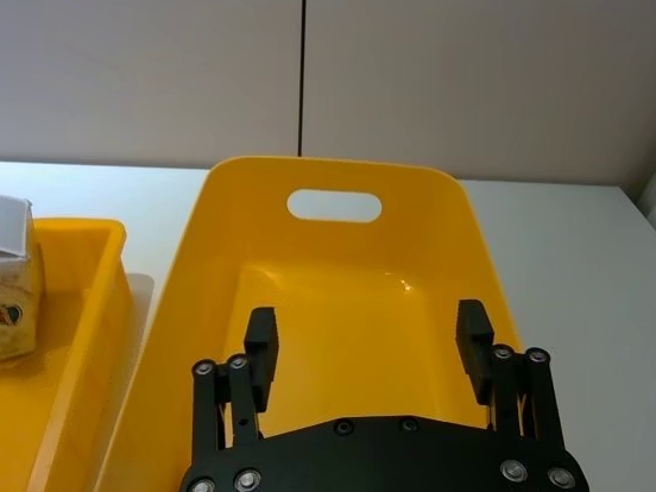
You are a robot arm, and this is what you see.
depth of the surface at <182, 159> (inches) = 22.3
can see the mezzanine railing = No
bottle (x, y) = Bottle not found
